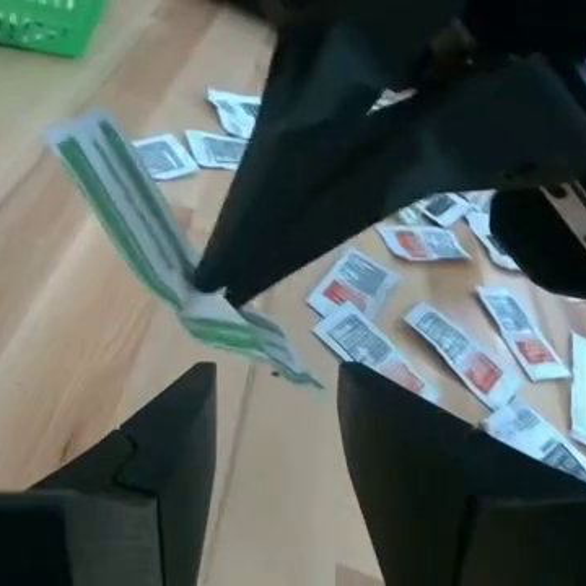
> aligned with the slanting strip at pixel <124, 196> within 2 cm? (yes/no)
no
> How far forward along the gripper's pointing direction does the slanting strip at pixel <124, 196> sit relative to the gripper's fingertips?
~0.6 cm
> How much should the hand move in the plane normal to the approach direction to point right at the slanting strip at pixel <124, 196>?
3.1 cm left, 3.9 cm up
